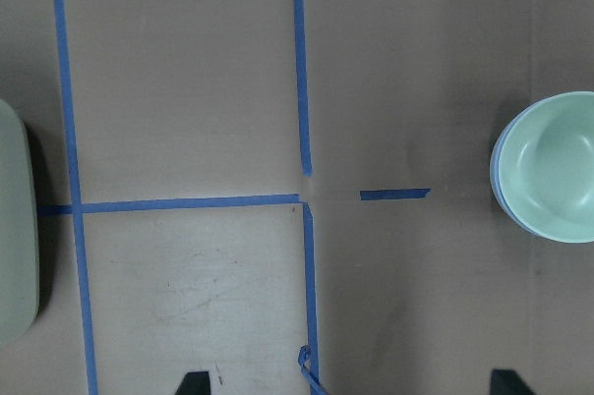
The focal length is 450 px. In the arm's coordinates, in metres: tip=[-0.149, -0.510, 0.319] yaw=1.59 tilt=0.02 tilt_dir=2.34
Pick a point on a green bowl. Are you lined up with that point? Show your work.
Green bowl: pixel (563, 160)
Spot straight below the gripper: (324, 238)
Gap right in the image ≈ 0.247 m
Gap up in the image ≈ 0.078 m
Image right, in the arm's axes = (cos(yaw), sin(yaw)) = (cos(1.59), sin(1.59)) = (-0.019, 1.000)
Image up, in the arm's axes = (-sin(yaw), cos(yaw)) = (-1.000, -0.019)
Move = gap right × image right + gap up × image up = 0.247 × (-0.019, 1.000) + 0.078 × (-1.000, -0.019) = (-0.083, 0.246) m
Target = tip + move = (-0.149, -0.510) + (-0.083, 0.246) = (-0.232, -0.264) m
Length of the move = √((-0.083)² + 0.246²) = 0.260 m
Lined up (within 0.02 m)? 0.260 ≥ 0.02, so no
